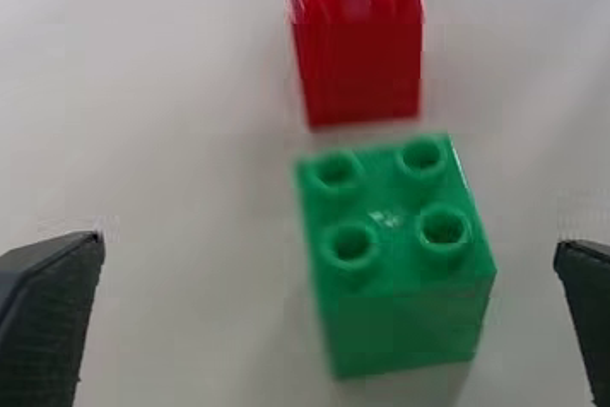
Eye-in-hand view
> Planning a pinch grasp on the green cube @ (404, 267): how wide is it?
32 mm
